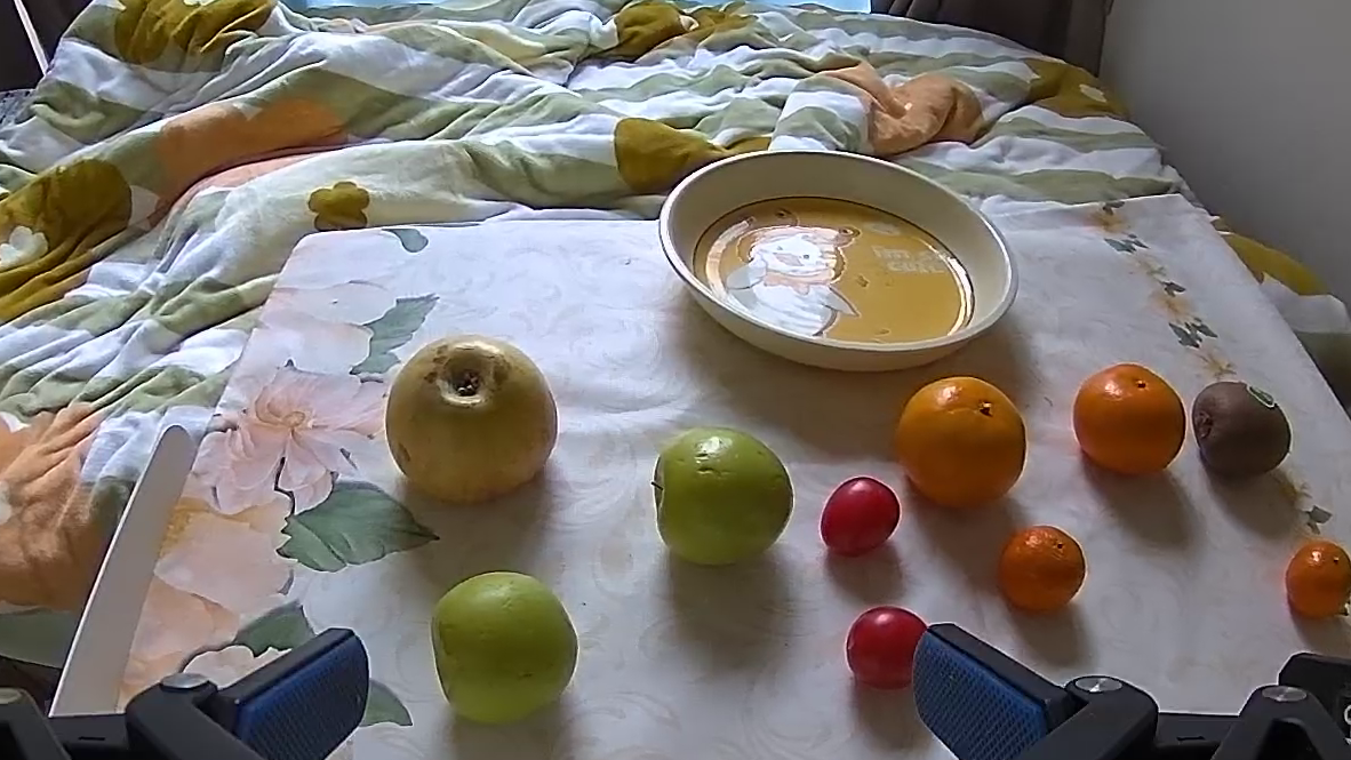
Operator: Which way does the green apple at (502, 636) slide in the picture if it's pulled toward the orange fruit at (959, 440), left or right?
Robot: right
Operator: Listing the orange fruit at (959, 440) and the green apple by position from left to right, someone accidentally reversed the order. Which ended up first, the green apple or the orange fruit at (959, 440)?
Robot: the orange fruit
